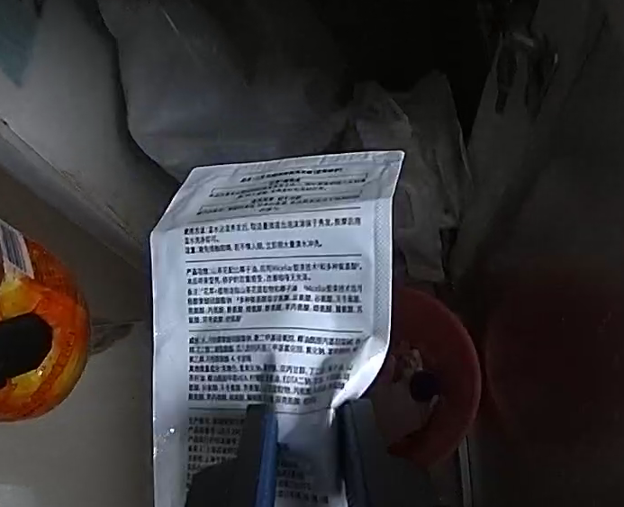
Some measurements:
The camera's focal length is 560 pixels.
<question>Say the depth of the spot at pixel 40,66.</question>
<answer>Close to 36.6 cm.</answer>
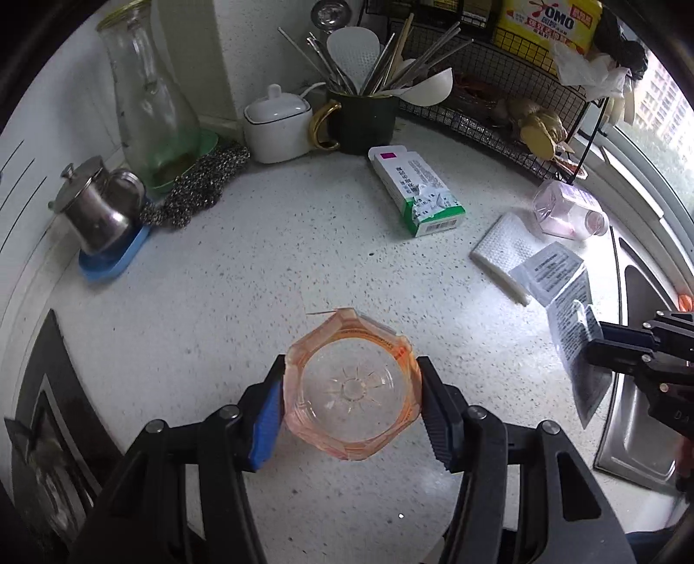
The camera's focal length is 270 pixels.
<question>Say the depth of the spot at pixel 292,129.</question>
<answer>Close to 24.8 cm.</answer>
